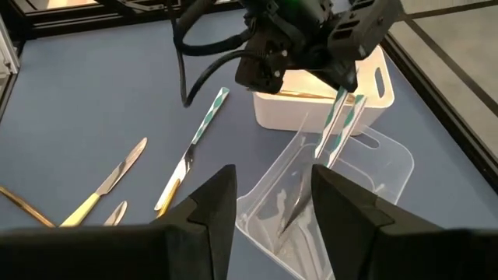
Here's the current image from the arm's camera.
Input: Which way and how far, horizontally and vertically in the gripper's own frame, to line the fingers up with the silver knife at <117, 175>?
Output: It's 20.1 cm left and 12.0 cm down in the gripper's frame.
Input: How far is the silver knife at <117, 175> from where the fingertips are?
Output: Close to 32.8 cm.
